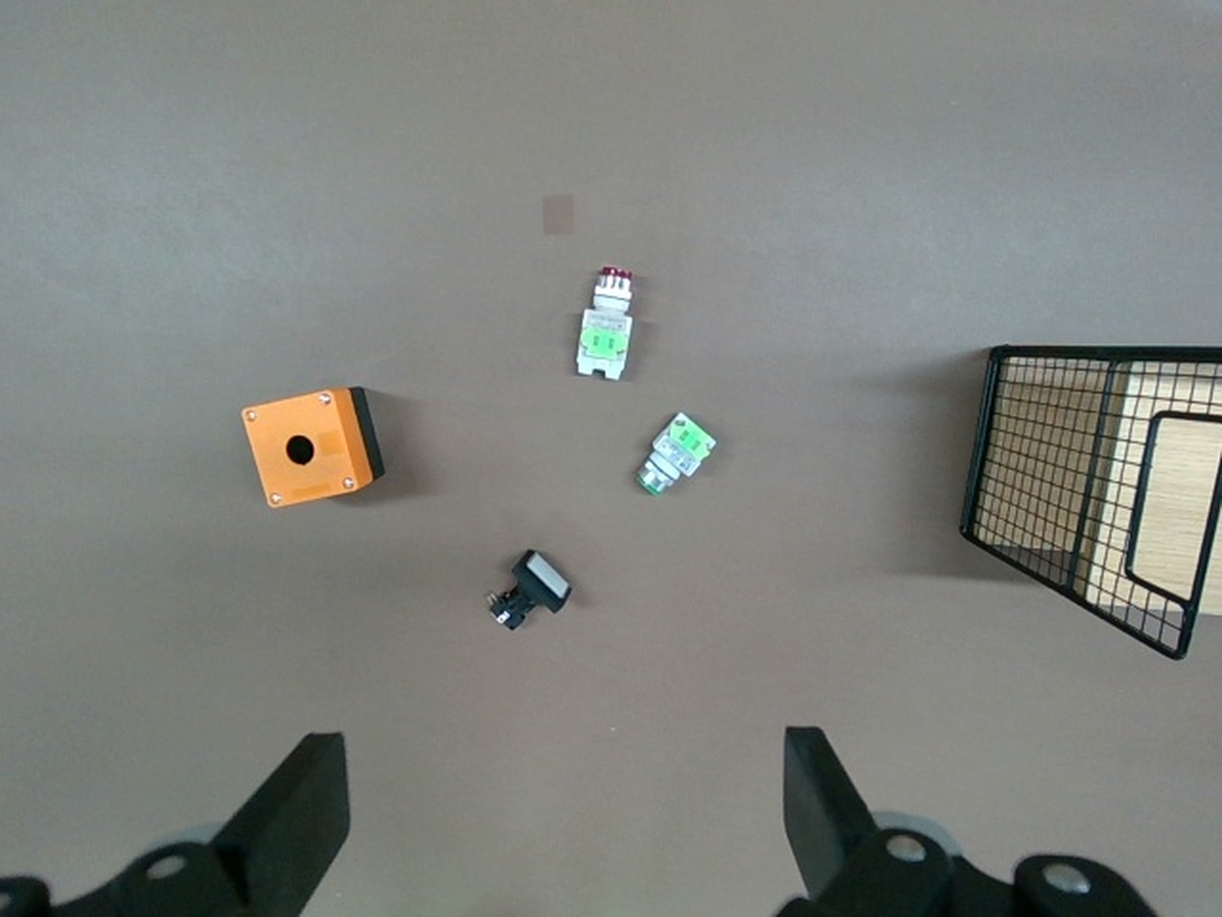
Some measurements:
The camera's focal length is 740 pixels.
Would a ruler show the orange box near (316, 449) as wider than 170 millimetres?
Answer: no
